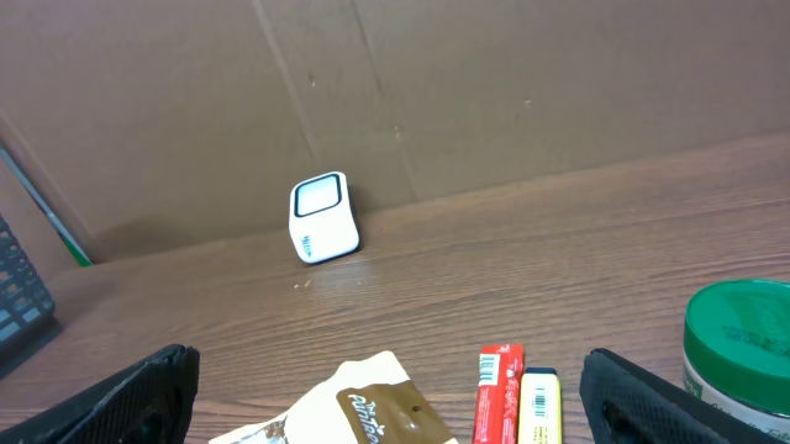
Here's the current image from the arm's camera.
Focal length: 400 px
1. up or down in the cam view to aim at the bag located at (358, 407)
In the picture, down.
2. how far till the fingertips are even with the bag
13.3 centimetres from the fingertips.
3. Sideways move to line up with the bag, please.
About 2.5 centimetres to the left.
